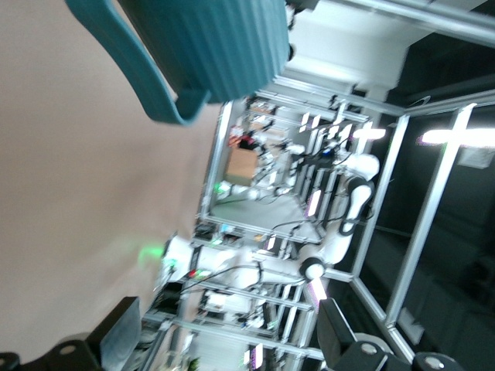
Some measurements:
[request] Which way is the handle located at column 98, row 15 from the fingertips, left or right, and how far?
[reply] 1.8 in left
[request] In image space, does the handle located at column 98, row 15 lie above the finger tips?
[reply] yes
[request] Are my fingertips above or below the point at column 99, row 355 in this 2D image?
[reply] above
